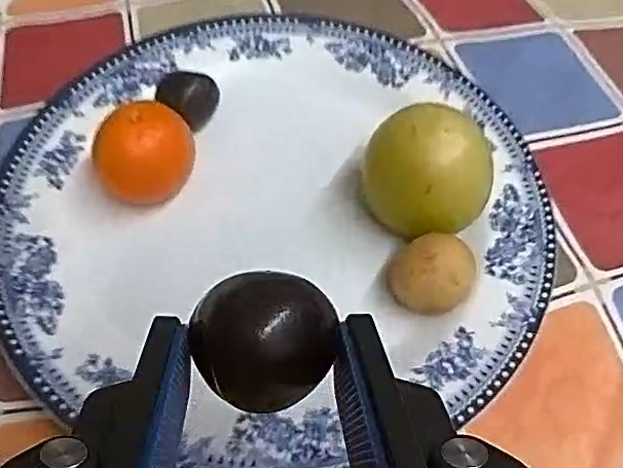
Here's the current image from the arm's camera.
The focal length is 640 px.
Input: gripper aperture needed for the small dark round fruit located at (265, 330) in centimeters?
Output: 2.7
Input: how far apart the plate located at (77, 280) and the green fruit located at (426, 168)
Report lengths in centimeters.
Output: 13.1
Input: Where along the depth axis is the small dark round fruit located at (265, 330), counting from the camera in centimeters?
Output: 10.7
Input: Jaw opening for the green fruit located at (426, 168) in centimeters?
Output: 4.8
